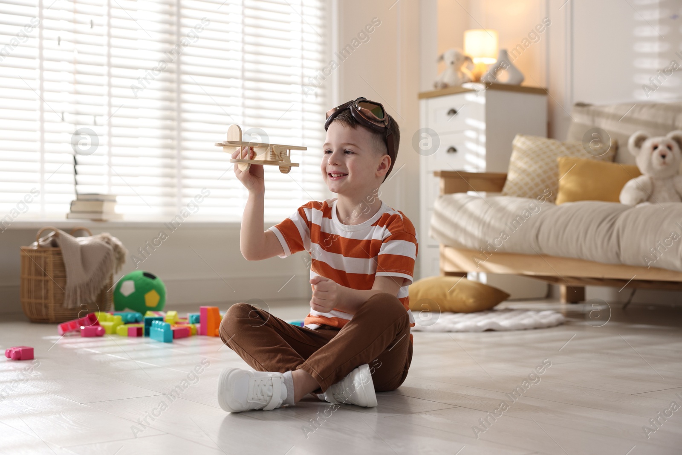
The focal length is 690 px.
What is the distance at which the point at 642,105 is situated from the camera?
3002 millimetres

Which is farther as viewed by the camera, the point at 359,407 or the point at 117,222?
the point at 117,222

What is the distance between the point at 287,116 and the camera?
12.2 ft

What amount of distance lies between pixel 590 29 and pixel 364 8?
1.23m

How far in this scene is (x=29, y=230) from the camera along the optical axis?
2.92 metres

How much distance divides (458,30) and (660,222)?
2.25m

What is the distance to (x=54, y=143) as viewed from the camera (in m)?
3.02

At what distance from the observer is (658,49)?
10.4ft

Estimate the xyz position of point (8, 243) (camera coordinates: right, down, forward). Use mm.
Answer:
(-1383, 66, 2855)

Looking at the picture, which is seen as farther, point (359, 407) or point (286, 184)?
point (286, 184)

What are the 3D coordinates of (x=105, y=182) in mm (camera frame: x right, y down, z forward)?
(-1077, -205, 3143)

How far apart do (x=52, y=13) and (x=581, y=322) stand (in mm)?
2553

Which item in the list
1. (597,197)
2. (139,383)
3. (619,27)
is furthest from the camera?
(619,27)

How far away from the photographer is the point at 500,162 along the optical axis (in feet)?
11.2

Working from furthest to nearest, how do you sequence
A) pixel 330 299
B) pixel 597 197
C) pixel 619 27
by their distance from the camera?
pixel 619 27 > pixel 597 197 > pixel 330 299

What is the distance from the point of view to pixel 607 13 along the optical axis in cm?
339

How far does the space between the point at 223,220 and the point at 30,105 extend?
3.33ft

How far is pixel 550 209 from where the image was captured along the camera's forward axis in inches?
100

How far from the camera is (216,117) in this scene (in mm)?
3469

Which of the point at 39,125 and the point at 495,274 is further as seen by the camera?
the point at 495,274

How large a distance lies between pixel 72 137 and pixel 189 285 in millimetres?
861

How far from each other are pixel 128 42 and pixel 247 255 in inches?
90.3

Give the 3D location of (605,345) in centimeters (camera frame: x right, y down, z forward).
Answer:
(75, 33, 195)
